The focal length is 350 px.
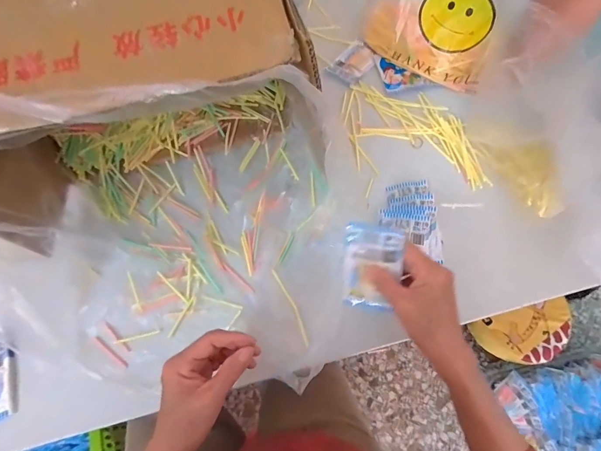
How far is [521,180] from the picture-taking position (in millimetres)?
490

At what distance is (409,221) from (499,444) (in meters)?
0.27

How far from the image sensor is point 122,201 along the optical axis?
0.58 metres

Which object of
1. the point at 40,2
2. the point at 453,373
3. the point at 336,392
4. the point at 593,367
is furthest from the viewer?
the point at 593,367

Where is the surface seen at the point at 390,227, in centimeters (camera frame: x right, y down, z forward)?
(12.7, 0.3, 47.9)

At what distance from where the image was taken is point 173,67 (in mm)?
335

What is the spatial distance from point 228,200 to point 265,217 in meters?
0.07

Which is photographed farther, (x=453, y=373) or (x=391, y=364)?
(x=391, y=364)

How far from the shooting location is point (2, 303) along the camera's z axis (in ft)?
1.48

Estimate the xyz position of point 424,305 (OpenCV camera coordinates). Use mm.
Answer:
(121, 77, 327)

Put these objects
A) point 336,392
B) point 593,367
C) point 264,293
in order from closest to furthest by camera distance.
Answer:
1. point 264,293
2. point 336,392
3. point 593,367

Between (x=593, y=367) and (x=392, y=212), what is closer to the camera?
(x=392, y=212)

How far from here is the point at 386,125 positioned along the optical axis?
0.58m

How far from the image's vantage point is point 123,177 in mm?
581

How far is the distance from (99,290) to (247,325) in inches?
8.58

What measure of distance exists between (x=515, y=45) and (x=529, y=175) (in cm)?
18.2

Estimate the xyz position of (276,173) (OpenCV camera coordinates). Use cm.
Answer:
(-3.7, -8.3, 56.3)

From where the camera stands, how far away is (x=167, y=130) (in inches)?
22.95

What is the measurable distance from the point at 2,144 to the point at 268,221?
0.979 ft

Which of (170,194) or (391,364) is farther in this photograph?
(391,364)

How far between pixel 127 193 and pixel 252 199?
0.20 meters

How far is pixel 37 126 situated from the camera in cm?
34.0

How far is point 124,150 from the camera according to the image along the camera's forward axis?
1.899 ft
